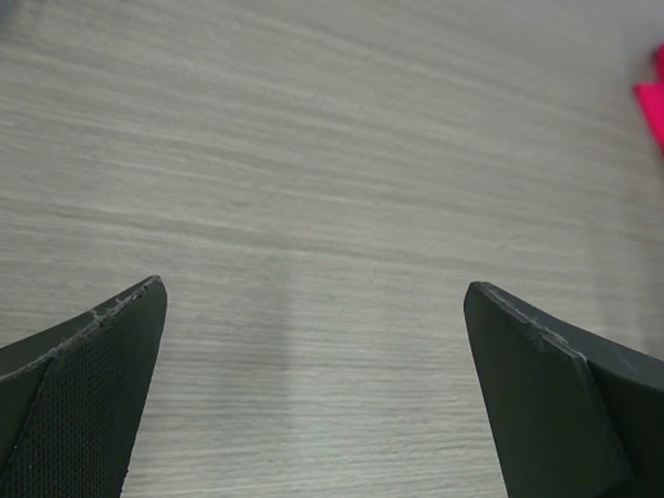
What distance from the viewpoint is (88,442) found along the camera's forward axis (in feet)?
0.332

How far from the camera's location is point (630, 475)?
74mm

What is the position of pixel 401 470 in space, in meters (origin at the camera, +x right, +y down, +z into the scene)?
(0.038, 0.119, 0.273)

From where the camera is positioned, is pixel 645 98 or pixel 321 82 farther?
pixel 645 98

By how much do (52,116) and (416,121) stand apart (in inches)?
8.82

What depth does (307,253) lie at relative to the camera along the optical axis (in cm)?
28.5

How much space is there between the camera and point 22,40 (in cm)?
25.0

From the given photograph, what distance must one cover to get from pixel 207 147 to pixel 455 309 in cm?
17.9

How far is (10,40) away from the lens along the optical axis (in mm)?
248

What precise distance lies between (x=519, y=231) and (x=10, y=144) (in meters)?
0.316

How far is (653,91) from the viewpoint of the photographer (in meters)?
0.481

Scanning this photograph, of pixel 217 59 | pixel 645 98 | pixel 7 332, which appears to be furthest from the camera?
pixel 645 98

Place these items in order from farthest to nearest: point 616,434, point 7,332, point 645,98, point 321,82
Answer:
point 645,98
point 321,82
point 7,332
point 616,434

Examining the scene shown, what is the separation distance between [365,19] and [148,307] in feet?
0.964

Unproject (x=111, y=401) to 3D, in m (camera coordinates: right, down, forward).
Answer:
(-0.049, 0.034, 0.112)

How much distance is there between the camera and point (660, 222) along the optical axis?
0.437 meters

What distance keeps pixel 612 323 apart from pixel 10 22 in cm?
43.1

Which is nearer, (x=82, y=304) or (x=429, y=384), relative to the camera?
(x=82, y=304)

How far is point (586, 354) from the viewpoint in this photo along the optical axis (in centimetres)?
9.1

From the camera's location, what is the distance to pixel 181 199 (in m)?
0.263

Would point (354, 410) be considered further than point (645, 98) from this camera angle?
No

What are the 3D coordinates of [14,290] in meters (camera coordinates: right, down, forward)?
(-0.140, 0.018, 0.220)

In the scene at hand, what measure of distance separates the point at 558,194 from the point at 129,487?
0.347 m
